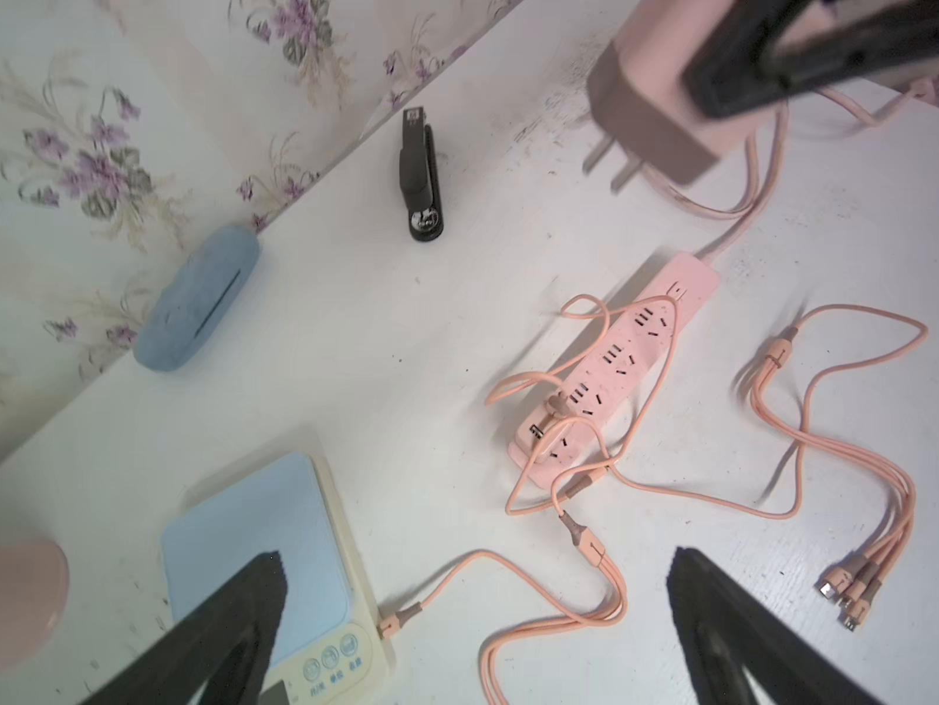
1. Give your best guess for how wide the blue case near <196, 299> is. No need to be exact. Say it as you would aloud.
six centimetres
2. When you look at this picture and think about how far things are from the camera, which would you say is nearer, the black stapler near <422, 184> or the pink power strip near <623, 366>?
the pink power strip
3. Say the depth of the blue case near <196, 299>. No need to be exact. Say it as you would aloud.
thirty-nine centimetres
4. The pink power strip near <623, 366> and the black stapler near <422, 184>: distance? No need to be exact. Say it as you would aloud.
twenty-four centimetres
